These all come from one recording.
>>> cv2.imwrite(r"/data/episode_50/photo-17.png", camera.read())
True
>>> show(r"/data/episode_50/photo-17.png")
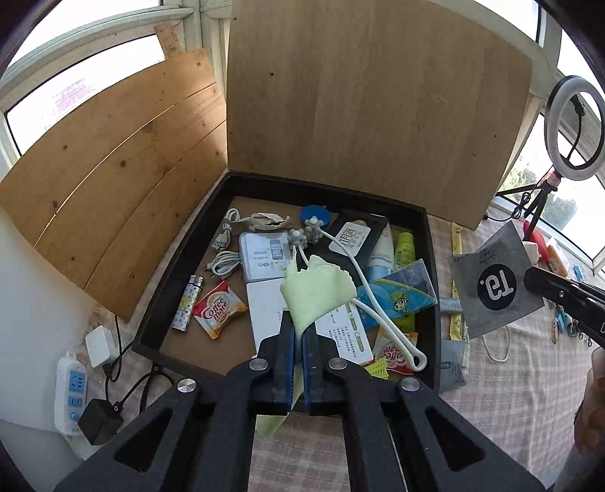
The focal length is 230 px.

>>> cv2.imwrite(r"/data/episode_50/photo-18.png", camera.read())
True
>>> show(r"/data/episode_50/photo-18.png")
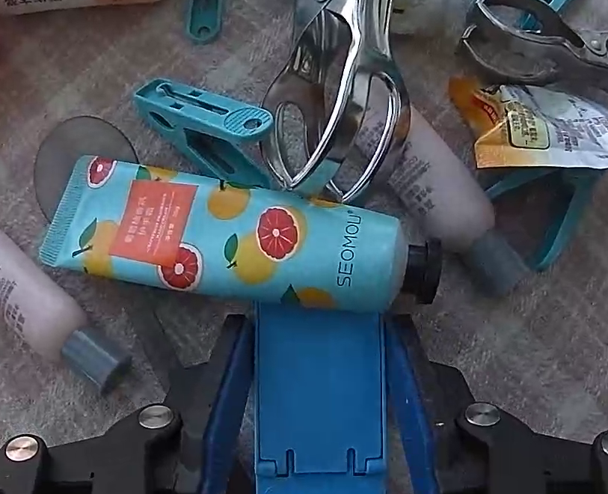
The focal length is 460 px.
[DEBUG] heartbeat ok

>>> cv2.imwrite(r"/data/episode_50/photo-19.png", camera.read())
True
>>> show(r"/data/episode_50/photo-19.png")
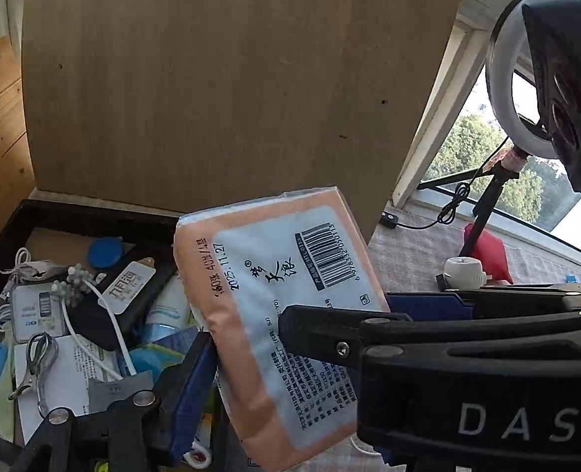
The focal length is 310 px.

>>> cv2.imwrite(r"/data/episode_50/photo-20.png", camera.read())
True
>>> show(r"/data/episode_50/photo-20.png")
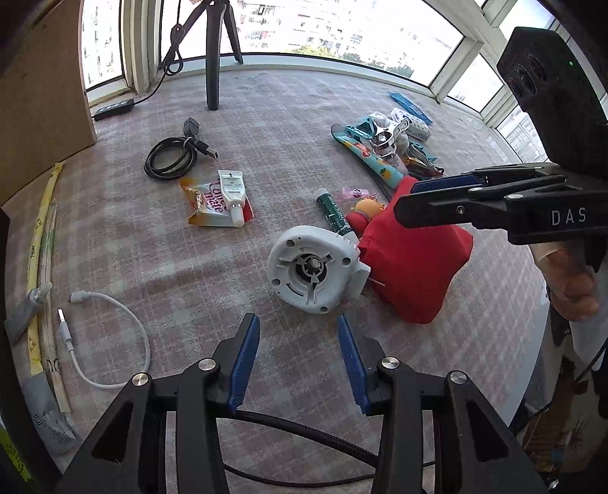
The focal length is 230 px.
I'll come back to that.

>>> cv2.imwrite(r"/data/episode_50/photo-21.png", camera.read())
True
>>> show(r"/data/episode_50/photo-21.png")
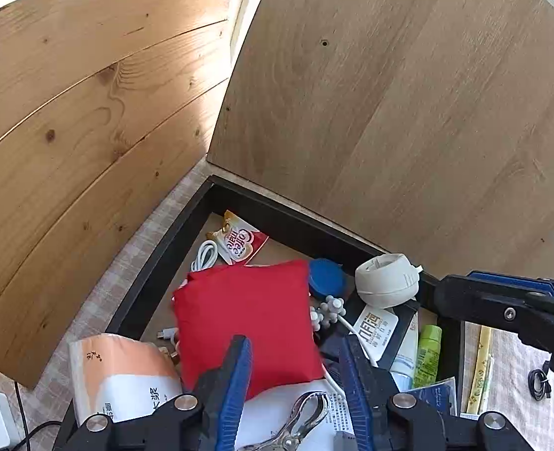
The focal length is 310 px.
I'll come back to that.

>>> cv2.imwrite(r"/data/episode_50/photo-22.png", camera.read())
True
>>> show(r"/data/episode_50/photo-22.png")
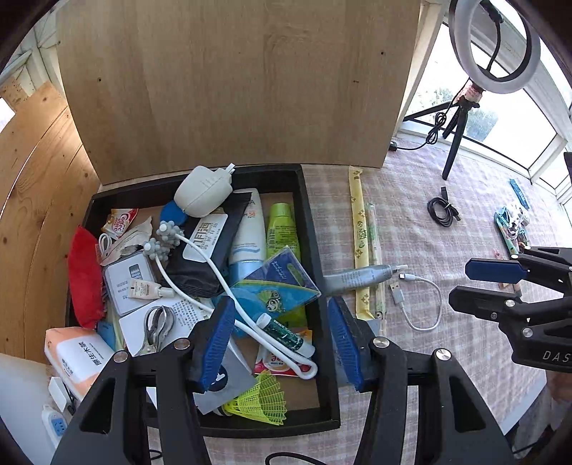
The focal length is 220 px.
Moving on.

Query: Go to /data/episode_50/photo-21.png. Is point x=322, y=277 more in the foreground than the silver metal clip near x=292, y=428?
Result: Nope
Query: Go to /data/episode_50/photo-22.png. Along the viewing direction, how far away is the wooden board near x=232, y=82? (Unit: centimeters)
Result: About 23.0cm
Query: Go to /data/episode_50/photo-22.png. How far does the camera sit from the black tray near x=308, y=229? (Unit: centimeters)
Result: About 24.7cm
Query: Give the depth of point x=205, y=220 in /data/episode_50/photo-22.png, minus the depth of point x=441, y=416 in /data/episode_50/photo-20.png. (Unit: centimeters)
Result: 20.9cm
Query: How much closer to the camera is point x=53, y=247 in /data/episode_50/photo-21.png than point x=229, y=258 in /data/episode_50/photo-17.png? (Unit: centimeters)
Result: 9.3cm
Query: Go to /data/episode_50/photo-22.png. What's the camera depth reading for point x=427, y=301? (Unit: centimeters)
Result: About 25.9cm
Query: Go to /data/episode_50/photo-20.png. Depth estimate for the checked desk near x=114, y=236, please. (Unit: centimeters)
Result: About 15.8cm
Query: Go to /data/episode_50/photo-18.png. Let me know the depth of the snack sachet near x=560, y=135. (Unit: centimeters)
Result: About 10.5cm
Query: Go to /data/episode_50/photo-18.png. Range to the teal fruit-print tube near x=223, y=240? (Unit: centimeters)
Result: About 11.1cm
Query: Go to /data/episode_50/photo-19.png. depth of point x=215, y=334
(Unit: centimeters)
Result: About 10.3cm
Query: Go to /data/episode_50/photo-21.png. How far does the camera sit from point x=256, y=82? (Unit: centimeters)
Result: About 33.7cm
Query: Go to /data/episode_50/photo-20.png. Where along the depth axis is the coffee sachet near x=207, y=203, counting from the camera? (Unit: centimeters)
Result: About 18.8cm
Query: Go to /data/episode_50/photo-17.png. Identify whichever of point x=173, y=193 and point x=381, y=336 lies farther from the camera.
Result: Point x=173, y=193
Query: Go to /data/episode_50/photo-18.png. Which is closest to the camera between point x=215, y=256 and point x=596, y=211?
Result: Point x=215, y=256
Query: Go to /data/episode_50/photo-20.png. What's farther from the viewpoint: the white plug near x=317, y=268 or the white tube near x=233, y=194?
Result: The white tube
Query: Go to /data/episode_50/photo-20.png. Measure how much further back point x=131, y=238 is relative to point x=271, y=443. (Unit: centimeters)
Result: About 3.1cm
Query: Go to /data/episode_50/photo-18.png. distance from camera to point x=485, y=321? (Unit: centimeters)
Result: About 12.8cm
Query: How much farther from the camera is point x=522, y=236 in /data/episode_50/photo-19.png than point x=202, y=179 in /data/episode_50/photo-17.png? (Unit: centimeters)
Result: 15.1cm
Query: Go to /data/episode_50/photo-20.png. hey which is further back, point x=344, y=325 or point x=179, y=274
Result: Point x=179, y=274
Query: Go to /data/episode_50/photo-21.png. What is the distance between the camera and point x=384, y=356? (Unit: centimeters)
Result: About 26.3cm
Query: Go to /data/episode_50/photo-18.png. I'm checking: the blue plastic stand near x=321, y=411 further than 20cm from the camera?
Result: Nope
